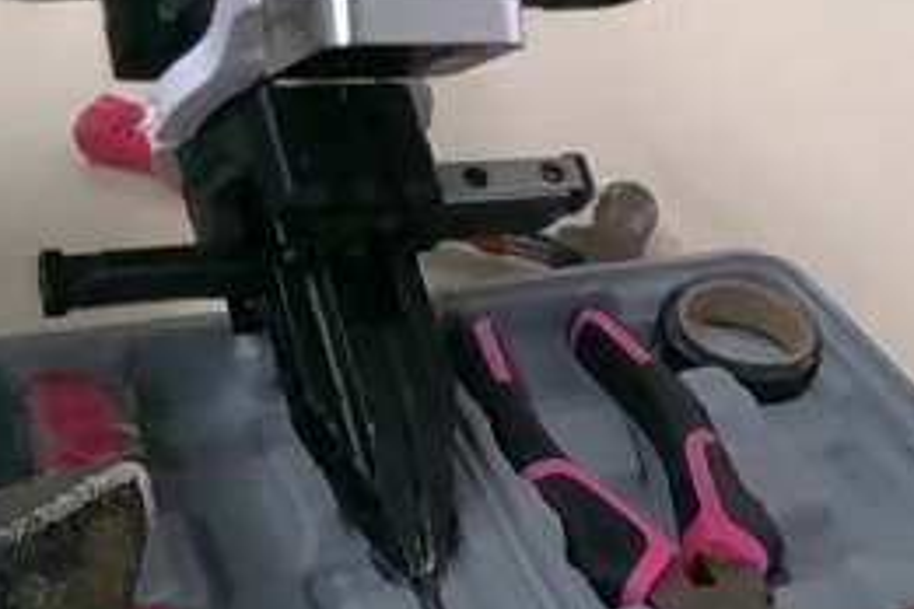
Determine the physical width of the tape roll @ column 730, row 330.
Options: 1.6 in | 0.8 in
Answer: 1.6 in
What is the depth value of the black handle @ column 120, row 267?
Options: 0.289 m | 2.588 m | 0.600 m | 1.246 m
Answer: 0.289 m
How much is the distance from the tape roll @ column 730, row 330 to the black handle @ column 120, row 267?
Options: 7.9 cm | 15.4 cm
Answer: 15.4 cm
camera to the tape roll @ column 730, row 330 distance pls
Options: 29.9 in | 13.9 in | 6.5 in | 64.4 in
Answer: 13.9 in
